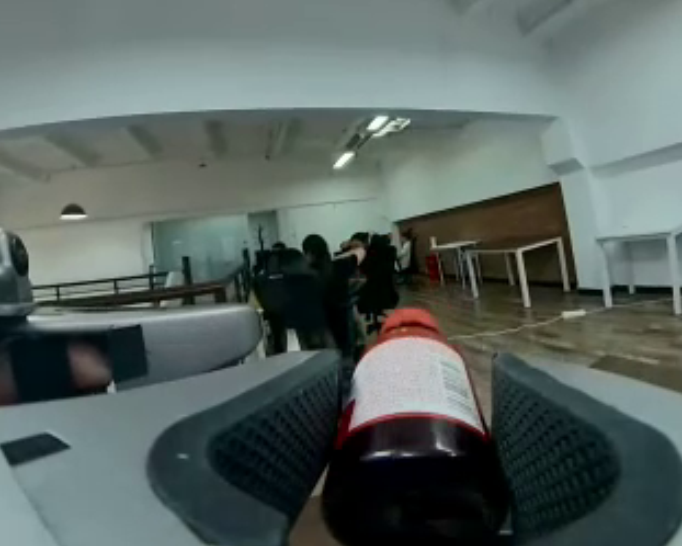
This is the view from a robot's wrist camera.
camera to point column 380, row 277 distance pls
Give it in centimetres. -> 400 centimetres
camera to point column 571, row 233 distance pls
Give it in centimetres. -> 363 centimetres
camera to point column 531, row 275 distance pls
Give it in centimetres. -> 467 centimetres
camera to point column 584, row 338 distance pls
Give it in centimetres. -> 254 centimetres
